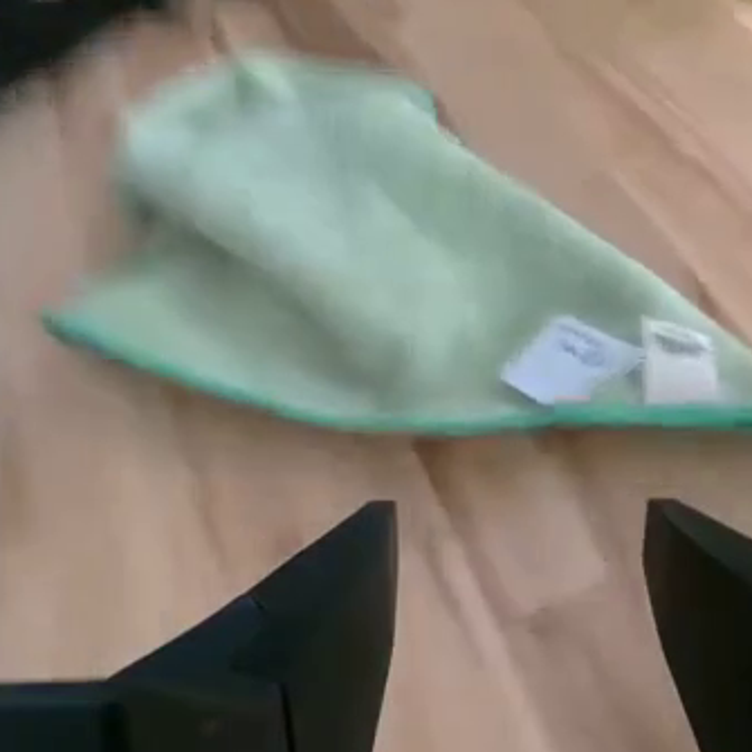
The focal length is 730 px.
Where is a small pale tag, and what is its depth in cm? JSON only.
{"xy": [573, 358], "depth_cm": 28.2}
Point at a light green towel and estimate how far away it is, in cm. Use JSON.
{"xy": [349, 270], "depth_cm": 32.6}
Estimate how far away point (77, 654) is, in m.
0.30
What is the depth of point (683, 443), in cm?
26.0
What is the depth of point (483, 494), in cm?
27.6
